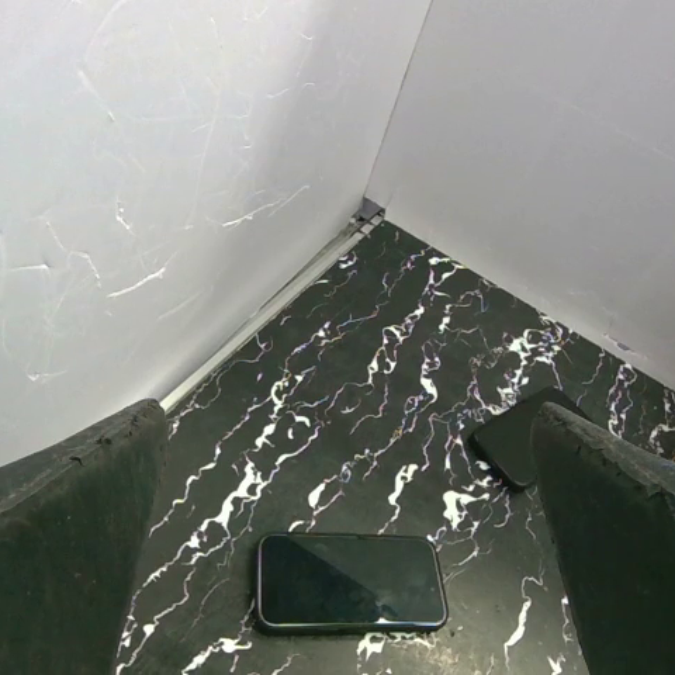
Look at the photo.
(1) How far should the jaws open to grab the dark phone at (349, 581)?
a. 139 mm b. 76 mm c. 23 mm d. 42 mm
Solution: b.
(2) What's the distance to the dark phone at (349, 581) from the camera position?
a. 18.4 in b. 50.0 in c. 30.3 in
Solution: a.
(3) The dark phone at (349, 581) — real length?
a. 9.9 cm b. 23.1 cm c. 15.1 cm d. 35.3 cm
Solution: c.
